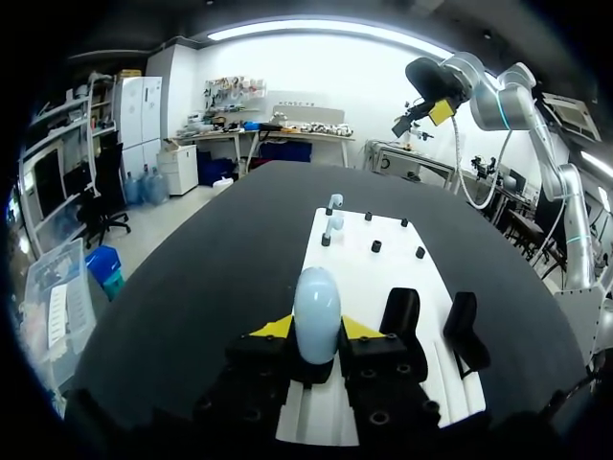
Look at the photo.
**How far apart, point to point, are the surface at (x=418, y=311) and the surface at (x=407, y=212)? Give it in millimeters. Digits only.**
289

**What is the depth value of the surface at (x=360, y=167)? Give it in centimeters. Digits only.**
286.2

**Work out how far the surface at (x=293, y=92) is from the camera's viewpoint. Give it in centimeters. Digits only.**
233.9

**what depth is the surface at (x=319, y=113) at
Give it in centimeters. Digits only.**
246.3

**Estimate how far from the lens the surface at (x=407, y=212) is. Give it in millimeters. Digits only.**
372

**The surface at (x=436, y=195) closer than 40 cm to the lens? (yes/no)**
No

